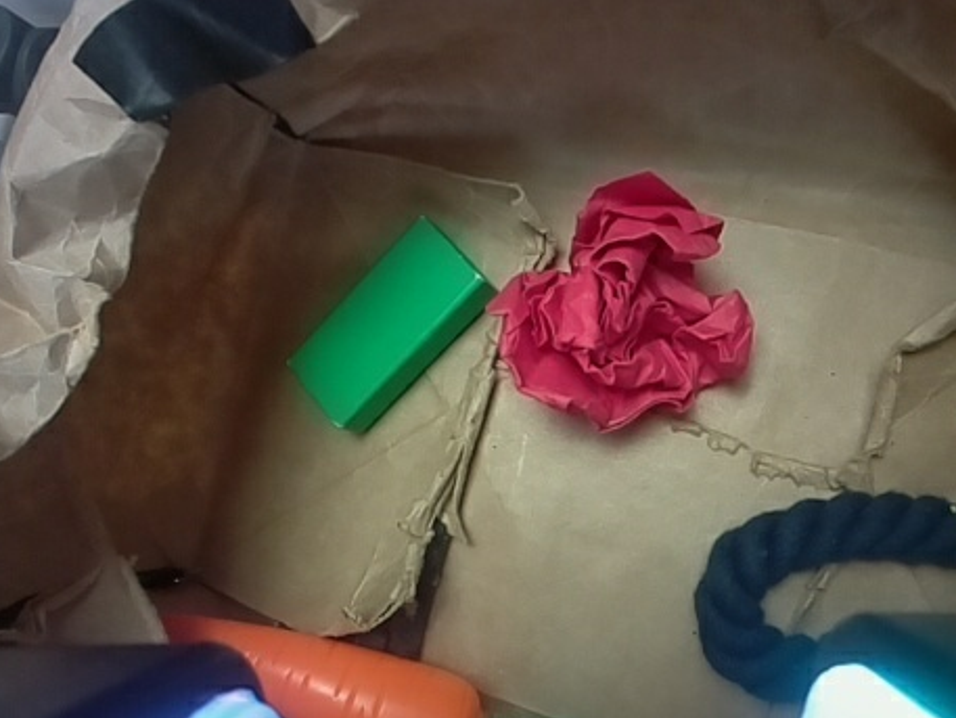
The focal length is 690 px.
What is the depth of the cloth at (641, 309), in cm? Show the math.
Physical span ≈ 5.8 cm
Endpoints: (553, 404), (723, 222)
Apparent span = √((723 - 553)² + (404 - 222)²) = 249 px
Distance = focal length × physical span / apparent span = 690 × 5.8 / 249 = 16.1 cm
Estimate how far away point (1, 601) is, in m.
0.138
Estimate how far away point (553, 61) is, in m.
0.193
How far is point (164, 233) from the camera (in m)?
0.191
